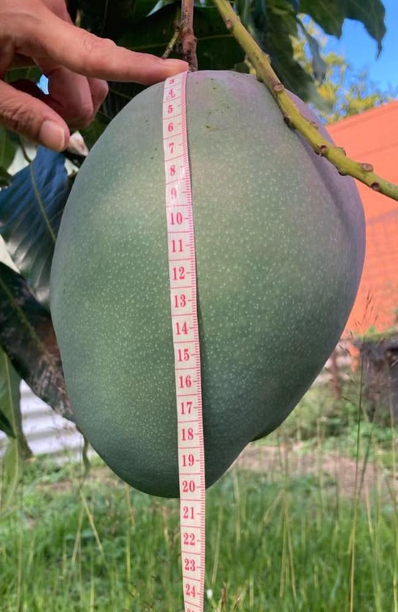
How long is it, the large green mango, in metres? approx. 0.165 meters
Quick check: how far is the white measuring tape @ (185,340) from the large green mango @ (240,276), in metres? approx. 0.032 meters
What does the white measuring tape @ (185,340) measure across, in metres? approx. 0.008 meters
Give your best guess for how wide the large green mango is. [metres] approx. 0.116 meters
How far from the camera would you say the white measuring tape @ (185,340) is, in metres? approx. 0.410 meters
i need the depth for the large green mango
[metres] approx. 0.411 meters
